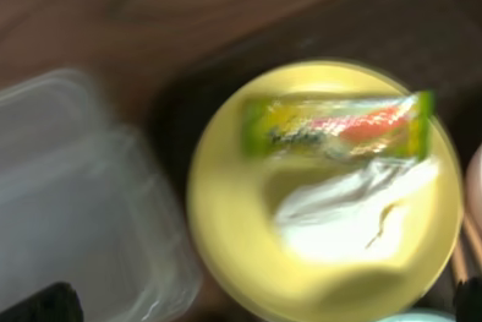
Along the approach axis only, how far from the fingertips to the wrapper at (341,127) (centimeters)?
About 19.8cm.
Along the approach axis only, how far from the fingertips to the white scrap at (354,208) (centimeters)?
About 15.0cm.
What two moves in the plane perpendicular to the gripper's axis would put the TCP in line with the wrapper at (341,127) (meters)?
In the end effector's frame, pointing the fingers straight at the wrapper at (341,127) calls for a shift of 0.056m to the right and 0.033m down.
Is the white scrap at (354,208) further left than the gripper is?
Nope.
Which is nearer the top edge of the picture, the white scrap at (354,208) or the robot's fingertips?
The white scrap at (354,208) is nearer the top of the picture than the robot's fingertips.
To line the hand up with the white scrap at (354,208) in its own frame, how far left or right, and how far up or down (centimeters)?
Aligning the claw with the white scrap at (354,208) in the tool frame takes 5.9cm to the right and 7.1cm down.
